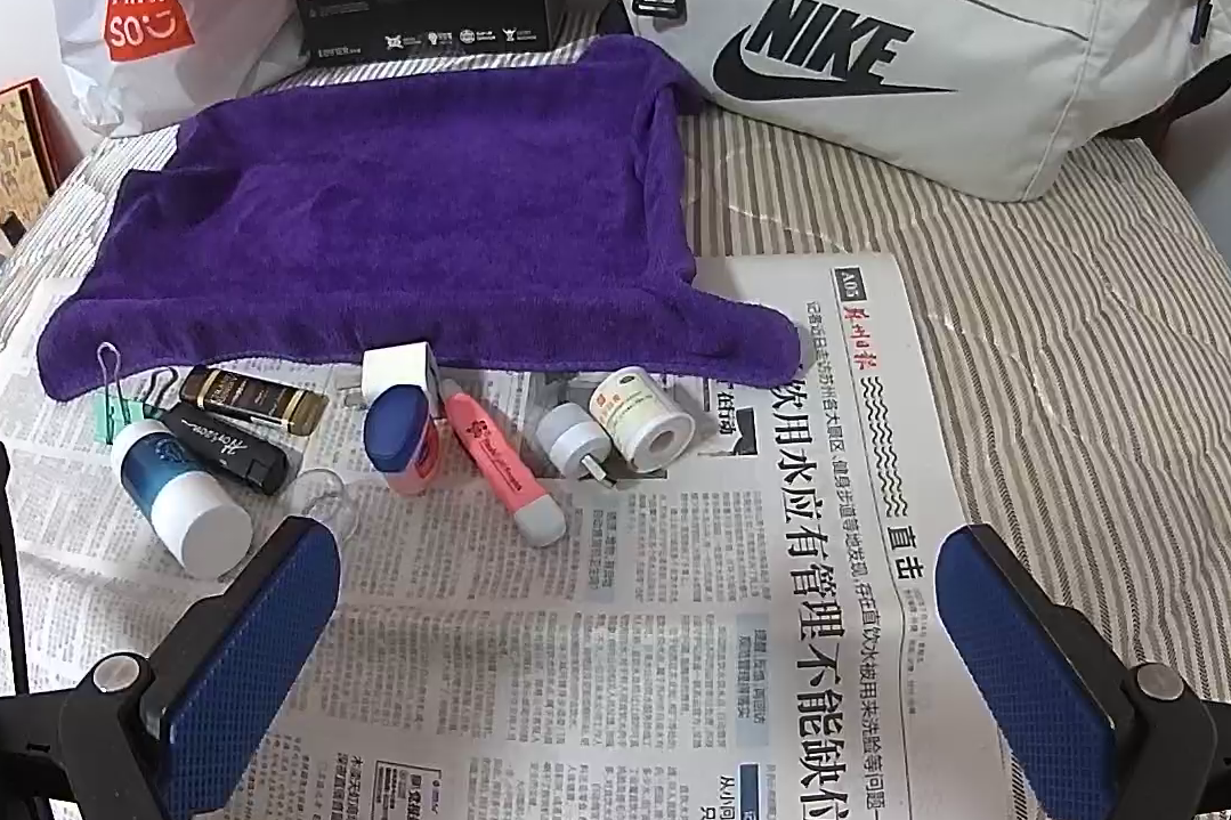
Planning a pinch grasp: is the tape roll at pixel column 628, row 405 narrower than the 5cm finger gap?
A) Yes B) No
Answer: A)
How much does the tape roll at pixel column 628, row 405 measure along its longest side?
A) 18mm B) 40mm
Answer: B)
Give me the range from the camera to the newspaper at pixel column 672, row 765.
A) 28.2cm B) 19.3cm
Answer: B)
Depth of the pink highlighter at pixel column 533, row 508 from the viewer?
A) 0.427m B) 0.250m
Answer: B)
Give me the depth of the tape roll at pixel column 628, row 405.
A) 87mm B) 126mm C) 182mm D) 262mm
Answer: D)
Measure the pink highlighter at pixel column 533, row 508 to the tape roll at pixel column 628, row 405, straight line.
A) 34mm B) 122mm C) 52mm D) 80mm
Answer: C)
